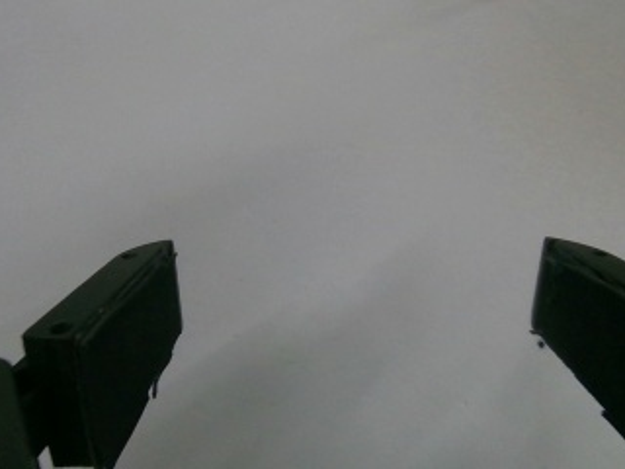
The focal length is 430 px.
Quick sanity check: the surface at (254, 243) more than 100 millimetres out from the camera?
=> Yes
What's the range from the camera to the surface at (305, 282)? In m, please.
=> Around 0.148 metres
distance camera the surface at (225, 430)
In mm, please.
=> Around 119 millimetres
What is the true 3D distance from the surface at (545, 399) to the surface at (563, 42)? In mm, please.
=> Around 221 millimetres
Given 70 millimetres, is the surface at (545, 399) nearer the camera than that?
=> No
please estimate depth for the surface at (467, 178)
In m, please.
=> Around 0.182 metres
